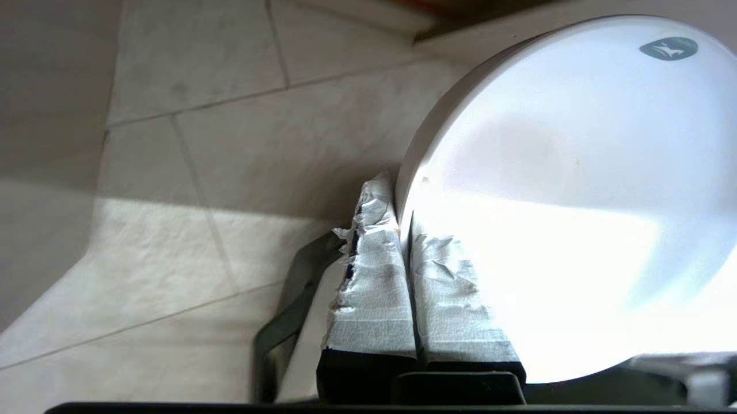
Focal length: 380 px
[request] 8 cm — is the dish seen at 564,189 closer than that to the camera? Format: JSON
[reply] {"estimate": false}
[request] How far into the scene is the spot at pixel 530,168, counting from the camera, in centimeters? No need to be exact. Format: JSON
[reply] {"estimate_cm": 12}
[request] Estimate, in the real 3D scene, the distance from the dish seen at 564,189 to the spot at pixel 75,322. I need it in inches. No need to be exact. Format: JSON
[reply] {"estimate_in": 30}
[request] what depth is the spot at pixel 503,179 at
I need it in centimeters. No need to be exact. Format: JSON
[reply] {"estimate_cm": 12}
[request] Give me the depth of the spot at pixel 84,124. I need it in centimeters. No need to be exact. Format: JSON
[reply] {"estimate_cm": 44}
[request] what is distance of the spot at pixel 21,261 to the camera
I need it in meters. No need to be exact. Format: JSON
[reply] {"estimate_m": 0.38}
